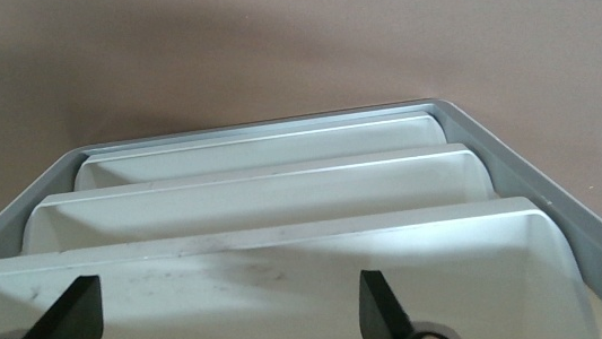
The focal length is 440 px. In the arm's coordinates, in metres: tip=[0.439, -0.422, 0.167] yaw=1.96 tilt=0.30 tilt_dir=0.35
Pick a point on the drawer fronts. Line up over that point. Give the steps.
Drawer fronts: at (229, 309)
Going straight down, the gripper lands at: (235, 259)
Offset right in the image ≈ -0.004 m
Offset up in the image ≈ -0.025 m
Image right, in the arm's axes = (cos(yaw), sin(yaw)) = (cos(1.96), sin(1.96)) = (-0.379, 0.925)
Image up, in the arm's axes = (-sin(yaw), cos(yaw)) = (-0.925, -0.379)
Move = offset right · image right + offset up · image up = -0.004 · (-0.379, 0.925) + (-0.025) · (-0.925, -0.379) = (0.025, 0.006) m
New position = tip + move = (0.439, -0.422) + (0.025, 0.006) = (0.464, -0.416) m
Length of the move = √(0.025² + 0.006²) = 0.026 m
Lined up already (within 0.02 m)? 0.026 ≥ 0.02, so no
